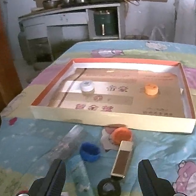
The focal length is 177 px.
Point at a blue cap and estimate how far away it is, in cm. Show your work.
Location: (89, 152)
Edge pixels: (79, 150), (100, 154)
Apparent size = sqrt((100 - 79)**2 + (154 - 150)**2) = 21 px
Real size ~ 3.1 cm
Depth = focal length * real size / apparent size = 177 * 3.1 / 21 = 26.1 cm
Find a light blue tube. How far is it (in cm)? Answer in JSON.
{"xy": [82, 182], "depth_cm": 21.6}
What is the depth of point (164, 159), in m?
0.240
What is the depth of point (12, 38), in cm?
243.4
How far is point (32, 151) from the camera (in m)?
0.277
